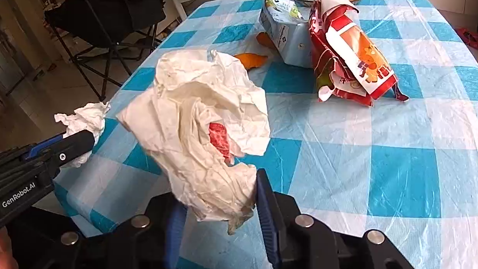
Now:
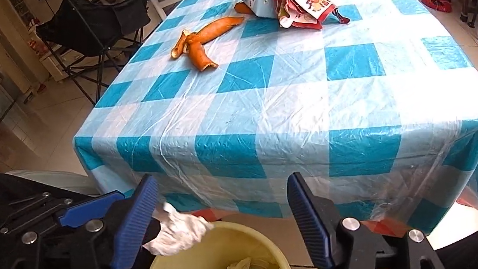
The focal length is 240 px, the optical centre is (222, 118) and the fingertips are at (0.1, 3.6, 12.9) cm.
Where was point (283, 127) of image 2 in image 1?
out of view
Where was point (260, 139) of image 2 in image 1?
out of view
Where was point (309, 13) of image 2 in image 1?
[360, 83]
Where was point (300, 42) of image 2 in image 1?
[340, 124]
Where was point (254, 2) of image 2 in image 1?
[284, 45]
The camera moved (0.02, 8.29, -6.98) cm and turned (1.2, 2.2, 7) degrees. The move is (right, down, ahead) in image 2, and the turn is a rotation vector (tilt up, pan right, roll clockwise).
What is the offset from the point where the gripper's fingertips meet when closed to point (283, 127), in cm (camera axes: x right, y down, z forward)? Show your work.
In image 1: out of view, so can't triangulate
Depth by eye ≈ 17.4 cm
Right of the camera ≈ 4.6 cm
Down from the camera ≈ 0.7 cm
From the fingertips = (right, down, depth) - fingertips = (4.6, 0.7, 17.4) - (0.1, 3.6, 12.9) = (4.5, -2.9, 4.5) cm
Between the fingers? no
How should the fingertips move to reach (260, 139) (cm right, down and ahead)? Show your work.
In image 1: out of view, so can't triangulate
Depth by eye ≈ 17.8 cm
Right of the camera = (x - centre x) * depth / focal length = (260 - 222) * 17.8 / 240 = 2.8 cm
Down from the camera = (y - centre y) * depth / focal length = (139 - 118) * 17.8 / 240 = 1.6 cm
From the fingertips = (right, down, depth) - fingertips = (2.8, 1.6, 17.8) - (0.1, 3.6, 12.9) = (2.7, -2.0, 4.9) cm
Between the fingers? no
